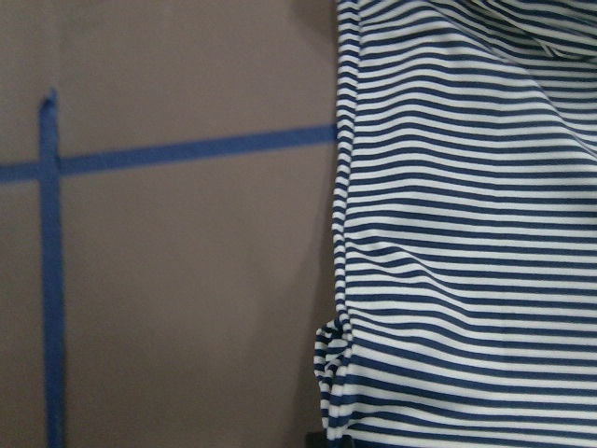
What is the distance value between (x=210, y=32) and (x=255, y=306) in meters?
0.151

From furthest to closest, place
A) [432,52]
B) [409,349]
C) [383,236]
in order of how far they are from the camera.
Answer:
[432,52] > [383,236] > [409,349]

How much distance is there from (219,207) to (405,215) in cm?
9.3

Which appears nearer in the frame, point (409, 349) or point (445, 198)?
point (409, 349)

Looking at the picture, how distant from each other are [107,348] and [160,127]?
0.370 ft

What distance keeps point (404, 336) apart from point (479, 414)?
1.95 inches

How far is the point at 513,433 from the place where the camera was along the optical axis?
19.7 cm

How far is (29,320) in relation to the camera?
0.207m

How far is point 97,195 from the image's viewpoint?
0.219 meters

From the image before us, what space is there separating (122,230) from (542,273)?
210mm

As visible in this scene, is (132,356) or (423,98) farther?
(423,98)

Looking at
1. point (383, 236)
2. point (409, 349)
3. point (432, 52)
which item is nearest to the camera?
point (409, 349)

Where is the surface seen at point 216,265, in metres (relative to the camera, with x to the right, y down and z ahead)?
(-0.040, 0.019, 0.212)

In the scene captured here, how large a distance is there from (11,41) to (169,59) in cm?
8.7

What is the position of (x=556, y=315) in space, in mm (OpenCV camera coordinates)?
(125, 43, 210)

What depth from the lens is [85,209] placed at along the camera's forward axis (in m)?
0.217

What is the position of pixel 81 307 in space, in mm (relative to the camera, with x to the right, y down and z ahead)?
(-105, 39, 209)

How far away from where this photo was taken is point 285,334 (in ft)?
0.679

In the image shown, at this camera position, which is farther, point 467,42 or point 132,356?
point 467,42

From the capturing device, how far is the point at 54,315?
0.681 feet

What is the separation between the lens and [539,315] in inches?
8.30

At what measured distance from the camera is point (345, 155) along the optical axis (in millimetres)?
227

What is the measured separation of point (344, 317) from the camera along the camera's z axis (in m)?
0.200
